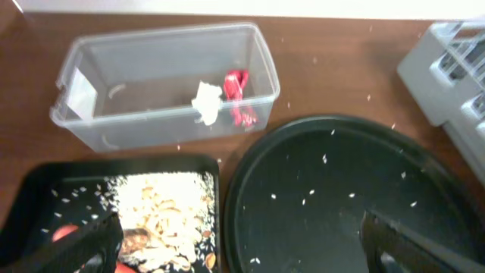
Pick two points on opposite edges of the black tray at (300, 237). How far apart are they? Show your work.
Real size ≈ 35.1 cm
Edge pixels: (228, 194), (466, 194)
Size in the image = 466 − 228 = 238 px
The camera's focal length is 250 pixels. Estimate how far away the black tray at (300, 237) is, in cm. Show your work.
Depth = focal length × real size / size in the image = 250 × 35.1 / 238 = 36.9 cm
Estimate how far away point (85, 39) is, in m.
0.41
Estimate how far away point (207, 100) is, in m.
0.40
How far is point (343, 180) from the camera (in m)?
0.38
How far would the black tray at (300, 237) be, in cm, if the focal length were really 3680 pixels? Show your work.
Depth = focal length × real size / size in the image = 3680 × 35.1 / 238 = 542.7 cm
